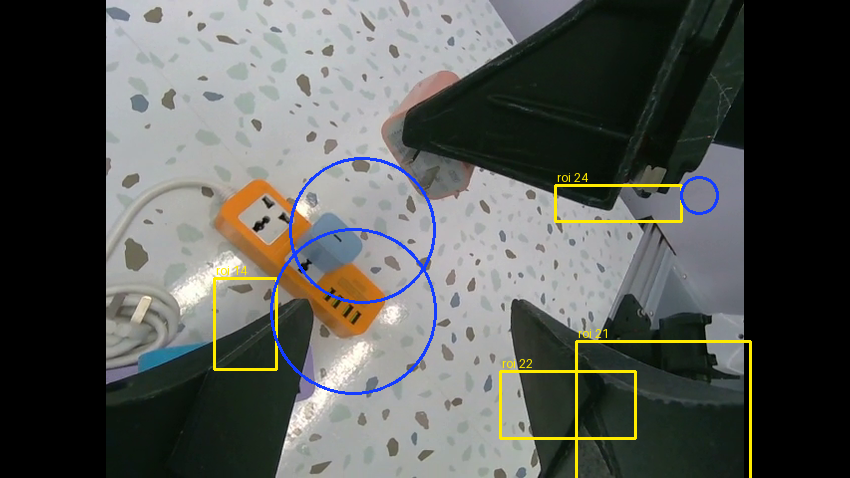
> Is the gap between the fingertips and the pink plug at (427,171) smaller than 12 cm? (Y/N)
Y
